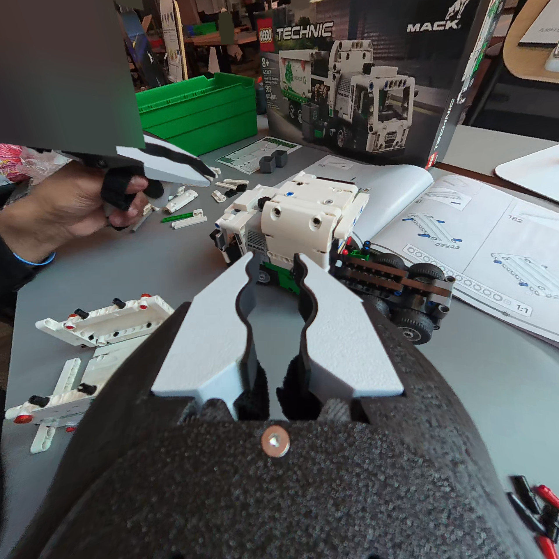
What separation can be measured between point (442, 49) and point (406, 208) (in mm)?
170

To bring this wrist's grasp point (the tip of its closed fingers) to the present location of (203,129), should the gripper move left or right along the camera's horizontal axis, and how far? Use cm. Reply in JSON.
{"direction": "left", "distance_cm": 15.7}

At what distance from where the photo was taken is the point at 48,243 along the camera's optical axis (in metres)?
0.286

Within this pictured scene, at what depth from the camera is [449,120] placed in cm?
31.1

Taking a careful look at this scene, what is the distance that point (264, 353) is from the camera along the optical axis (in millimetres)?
204

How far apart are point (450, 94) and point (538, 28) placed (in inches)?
3.23

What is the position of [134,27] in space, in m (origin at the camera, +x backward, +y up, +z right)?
(-0.992, 1.064, -0.612)

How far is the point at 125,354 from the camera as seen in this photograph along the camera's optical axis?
20.6 cm

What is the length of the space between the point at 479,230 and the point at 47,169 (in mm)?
717

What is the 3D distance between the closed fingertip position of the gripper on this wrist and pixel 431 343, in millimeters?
147

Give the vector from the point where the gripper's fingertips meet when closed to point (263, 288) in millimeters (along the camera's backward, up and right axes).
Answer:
(-100, -24, -17)

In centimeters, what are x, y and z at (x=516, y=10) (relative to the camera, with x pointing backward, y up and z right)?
(-69.2, 79.5, 69.9)

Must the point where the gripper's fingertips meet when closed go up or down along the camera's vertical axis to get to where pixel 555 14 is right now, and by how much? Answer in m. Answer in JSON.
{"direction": "up", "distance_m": 0.245}

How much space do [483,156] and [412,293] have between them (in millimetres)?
340

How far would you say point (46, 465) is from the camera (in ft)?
0.550

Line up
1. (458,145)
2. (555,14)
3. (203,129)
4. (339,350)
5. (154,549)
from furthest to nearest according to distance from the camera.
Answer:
(203,129)
(458,145)
(555,14)
(339,350)
(154,549)

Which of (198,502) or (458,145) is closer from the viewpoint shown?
(198,502)

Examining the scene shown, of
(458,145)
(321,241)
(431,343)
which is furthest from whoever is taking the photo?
(458,145)

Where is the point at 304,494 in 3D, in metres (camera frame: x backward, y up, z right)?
(-0.042, -0.039, 0.005)

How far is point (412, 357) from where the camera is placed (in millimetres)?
72

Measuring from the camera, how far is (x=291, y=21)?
36.3cm

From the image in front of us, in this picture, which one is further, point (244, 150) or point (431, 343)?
point (244, 150)

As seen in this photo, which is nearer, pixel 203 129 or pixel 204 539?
pixel 204 539

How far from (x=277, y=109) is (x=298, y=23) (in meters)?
0.135

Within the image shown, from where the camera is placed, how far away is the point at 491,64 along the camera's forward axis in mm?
926

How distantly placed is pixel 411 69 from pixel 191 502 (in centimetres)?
42.7

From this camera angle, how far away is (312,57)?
1.211 feet
